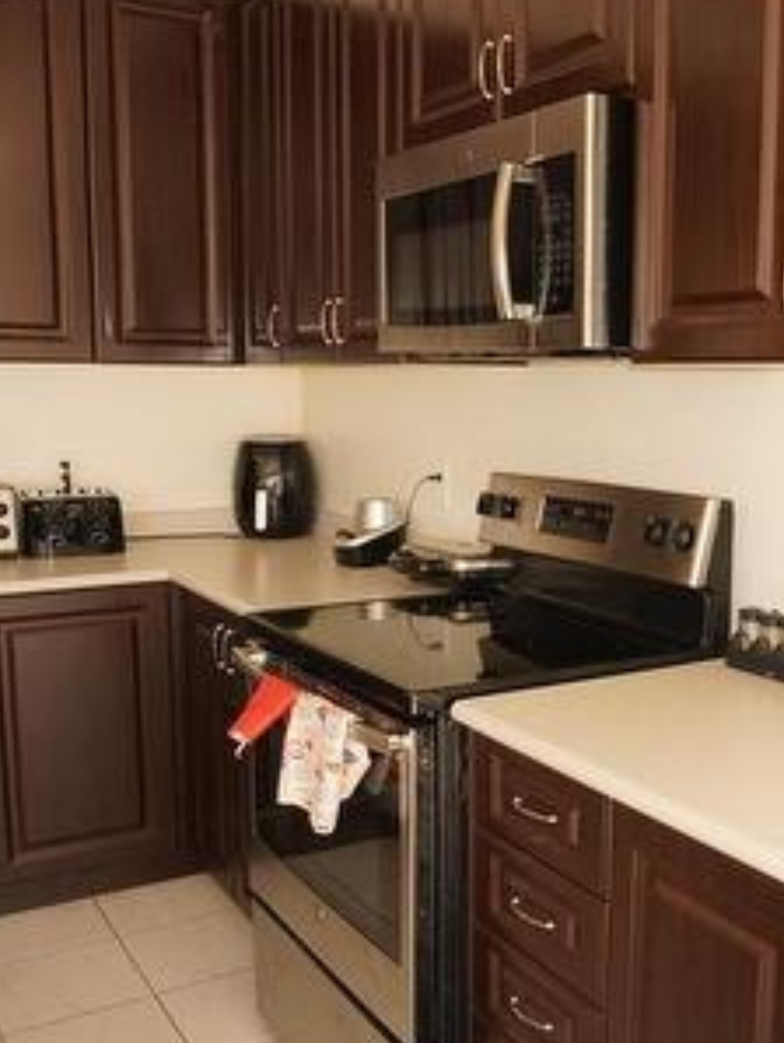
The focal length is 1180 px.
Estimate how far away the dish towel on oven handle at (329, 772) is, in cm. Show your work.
Edges: (338, 704), (282, 806)
True span ≈ 18.6 cm
Apparent span = sqrt((338 - 282)^2 + (806 - 704)^2) = 116 px
Distance = focal length * true span / apparent span = 1180 * 18.6 / 116 = 189.2 cm
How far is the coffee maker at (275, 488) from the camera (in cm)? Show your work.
Edges: (275, 437), (275, 539)
True span ≈ 29.0 cm
Apparent span = 539 - 437 = 102 px
Distance = focal length * true span / apparent span = 1180 * 29.0 / 102 = 335.5 cm
